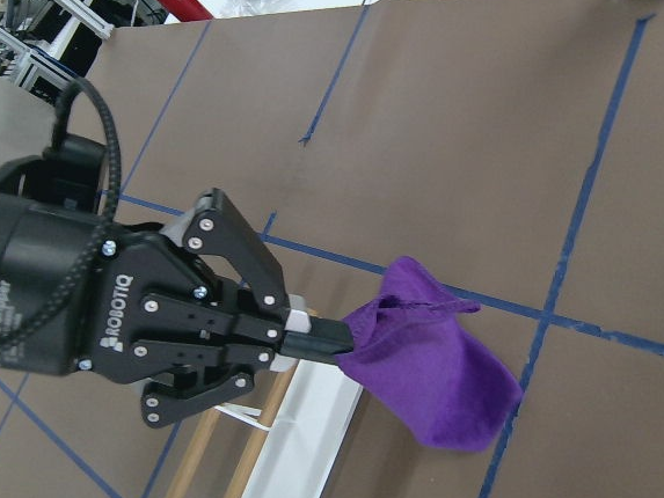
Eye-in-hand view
Prompt: What's the depth to the spot at (613,82) (mm)? No need to be exact. Digits only.
Response: 561

Prompt: What's the depth to the spot at (179,375) (mm)? No need to be exact. Digits only.
Response: 273

Prompt: What's the depth to the spot at (656,425) (mm)? No need to be exact. Digits only.
Response: 433

